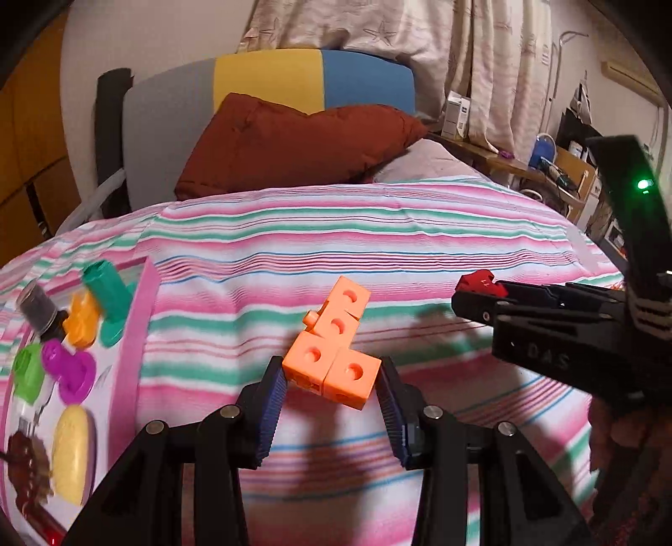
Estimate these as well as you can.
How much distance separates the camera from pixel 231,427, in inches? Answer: ~2.7 in
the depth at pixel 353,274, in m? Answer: ~0.239 m
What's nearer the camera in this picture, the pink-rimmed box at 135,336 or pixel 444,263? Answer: The pink-rimmed box at 135,336
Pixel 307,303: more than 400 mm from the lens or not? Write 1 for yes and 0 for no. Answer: 0
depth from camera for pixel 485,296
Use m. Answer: ~0.136 m
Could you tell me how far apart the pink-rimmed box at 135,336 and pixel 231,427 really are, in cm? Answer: ~14.4 cm
